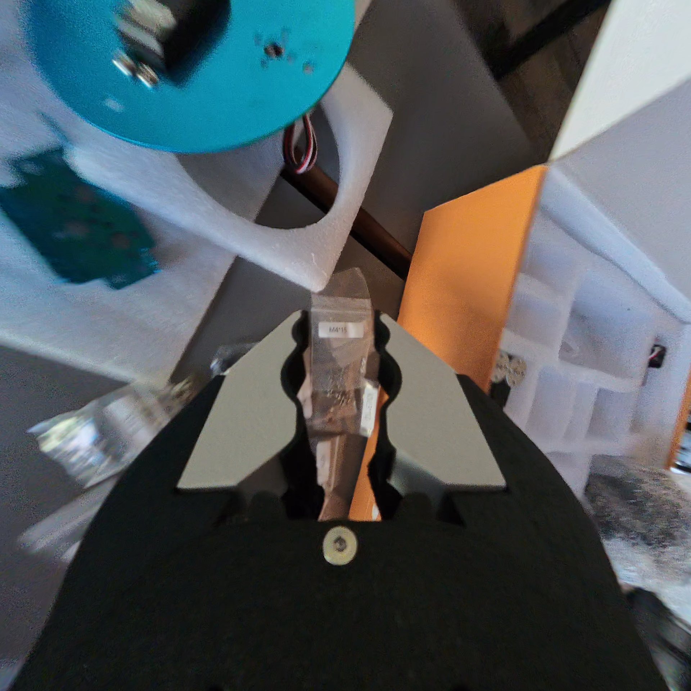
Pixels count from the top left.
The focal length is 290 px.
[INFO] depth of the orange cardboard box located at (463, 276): 17.3 centimeters.
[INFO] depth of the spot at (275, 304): 17.7 centimeters.
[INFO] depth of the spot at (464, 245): 17.7 centimeters.
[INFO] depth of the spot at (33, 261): 12.4 centimeters.
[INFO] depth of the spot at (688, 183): 20.8 centimeters.
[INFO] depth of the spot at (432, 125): 21.0 centimeters.
